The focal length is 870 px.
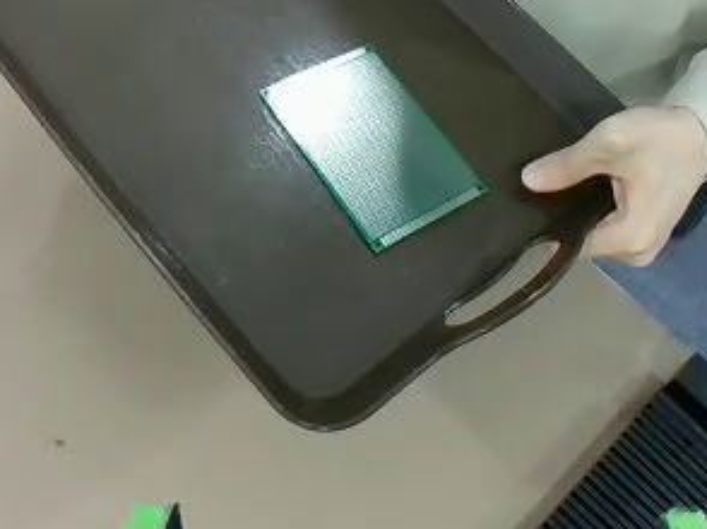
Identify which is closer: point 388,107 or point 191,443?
point 388,107

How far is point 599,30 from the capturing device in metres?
0.61

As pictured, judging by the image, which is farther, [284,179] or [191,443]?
[191,443]

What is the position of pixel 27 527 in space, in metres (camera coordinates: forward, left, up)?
(0.599, 0.247, -0.196)

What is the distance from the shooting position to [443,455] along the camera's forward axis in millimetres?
637

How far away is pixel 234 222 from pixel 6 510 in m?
0.30

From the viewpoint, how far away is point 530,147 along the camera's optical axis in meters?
0.57

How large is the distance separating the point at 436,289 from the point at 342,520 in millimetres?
206

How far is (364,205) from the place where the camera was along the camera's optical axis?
532 millimetres

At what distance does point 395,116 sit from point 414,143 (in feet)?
0.08

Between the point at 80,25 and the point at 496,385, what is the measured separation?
0.41m

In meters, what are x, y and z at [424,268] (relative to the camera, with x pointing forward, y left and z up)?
(0.522, -0.043, -0.002)

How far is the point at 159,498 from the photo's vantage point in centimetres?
61.4

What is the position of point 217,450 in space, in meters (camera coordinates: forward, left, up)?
(0.630, 0.102, -0.139)

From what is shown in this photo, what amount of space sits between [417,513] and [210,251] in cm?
25.7

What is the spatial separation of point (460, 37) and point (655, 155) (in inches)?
7.62

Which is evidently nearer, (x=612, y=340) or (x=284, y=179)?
(x=284, y=179)

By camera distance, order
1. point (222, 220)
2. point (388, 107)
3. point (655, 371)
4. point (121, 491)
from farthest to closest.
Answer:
point (655, 371) > point (121, 491) > point (388, 107) > point (222, 220)

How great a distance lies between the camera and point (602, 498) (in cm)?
60.8

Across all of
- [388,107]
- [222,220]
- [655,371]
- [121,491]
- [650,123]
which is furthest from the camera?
[655,371]

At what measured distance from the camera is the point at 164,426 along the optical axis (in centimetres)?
63.6

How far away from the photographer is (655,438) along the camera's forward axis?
24.69 inches

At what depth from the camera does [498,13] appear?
591mm
